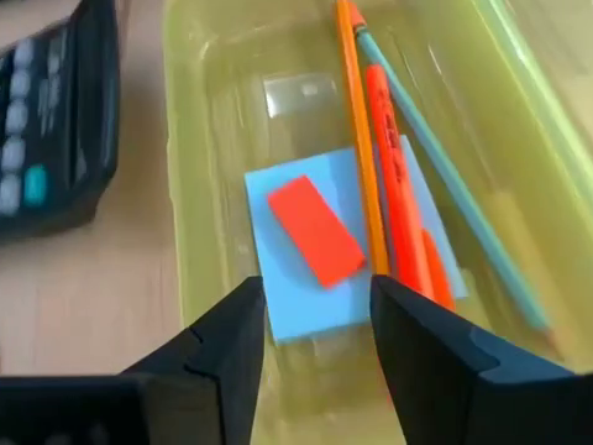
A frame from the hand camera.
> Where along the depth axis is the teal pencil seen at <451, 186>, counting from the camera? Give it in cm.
Somewhere near 16.6 cm.
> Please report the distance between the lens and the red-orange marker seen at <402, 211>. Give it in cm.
That's 15.2 cm.
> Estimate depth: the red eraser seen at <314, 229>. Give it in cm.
Its depth is about 16.1 cm.
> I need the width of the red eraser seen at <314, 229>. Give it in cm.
The red eraser seen at <314, 229>: about 2.0 cm.
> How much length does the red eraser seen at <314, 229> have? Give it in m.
I'd put the red eraser seen at <314, 229> at 0.047 m.
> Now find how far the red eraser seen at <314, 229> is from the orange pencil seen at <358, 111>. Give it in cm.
Looks like 5.8 cm.
